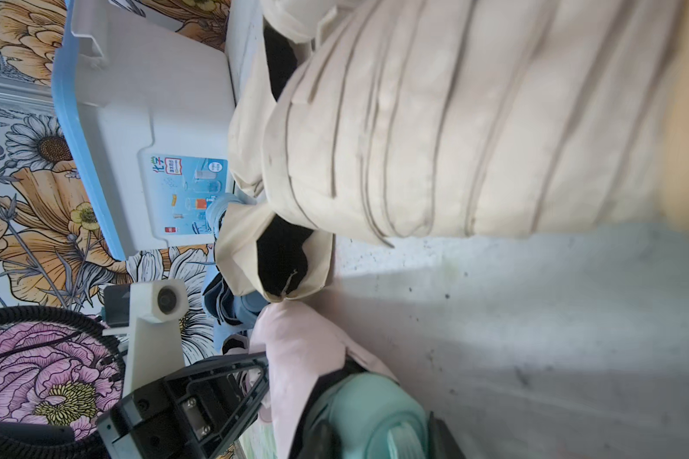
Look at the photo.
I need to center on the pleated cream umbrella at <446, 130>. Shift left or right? Right.
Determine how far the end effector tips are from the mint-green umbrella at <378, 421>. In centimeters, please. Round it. 2 cm.
